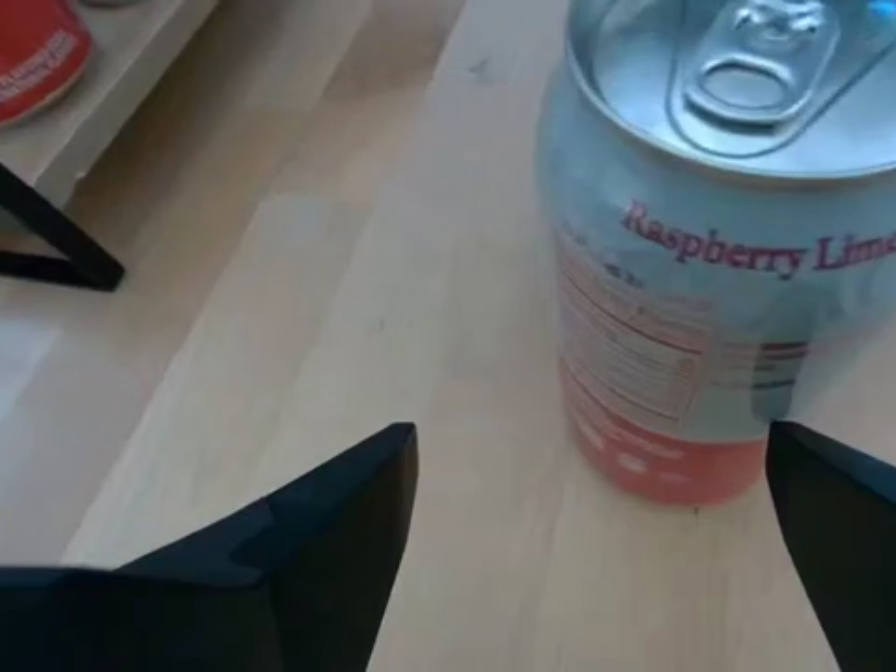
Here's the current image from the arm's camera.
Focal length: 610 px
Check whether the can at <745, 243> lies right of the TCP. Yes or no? yes
